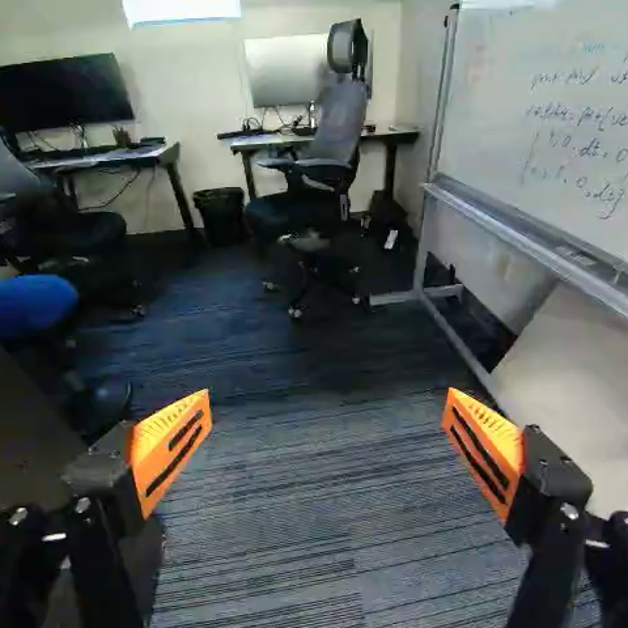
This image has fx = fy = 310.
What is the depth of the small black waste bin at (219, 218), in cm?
234.7
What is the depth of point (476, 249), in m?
1.58
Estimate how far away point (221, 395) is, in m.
1.34
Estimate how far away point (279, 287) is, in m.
2.01
